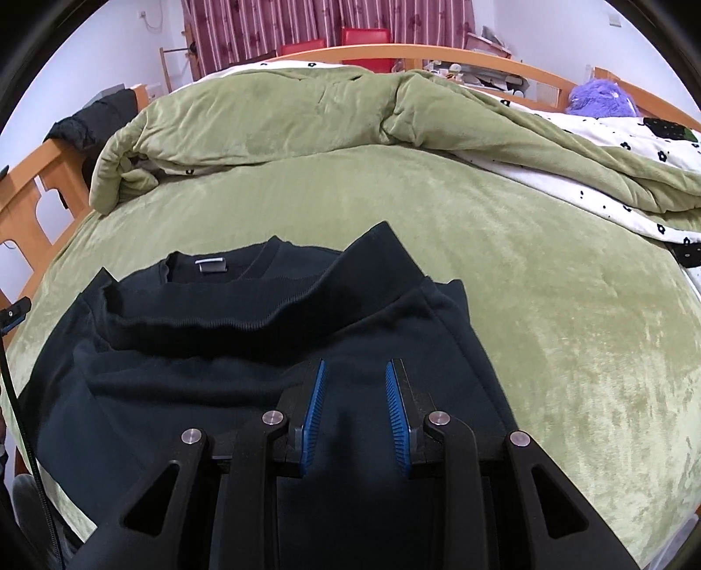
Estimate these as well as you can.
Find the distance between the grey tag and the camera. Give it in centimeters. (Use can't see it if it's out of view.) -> 29.1
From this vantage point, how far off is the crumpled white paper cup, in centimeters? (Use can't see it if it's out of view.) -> can't see it
